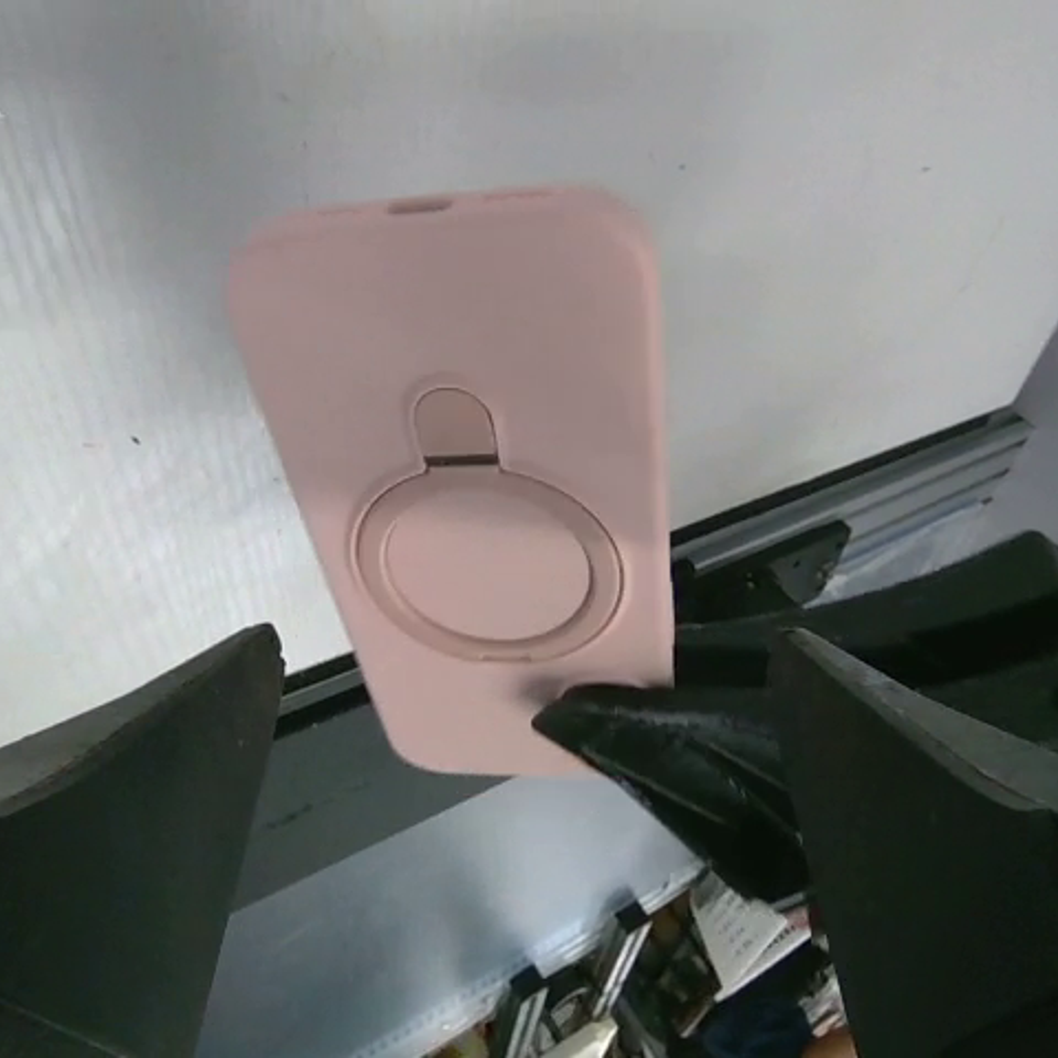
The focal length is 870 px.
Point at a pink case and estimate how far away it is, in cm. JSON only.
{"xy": [452, 358], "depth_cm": 14.7}
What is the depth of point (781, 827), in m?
0.205
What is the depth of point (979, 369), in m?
0.542
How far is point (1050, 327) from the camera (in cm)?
56.1
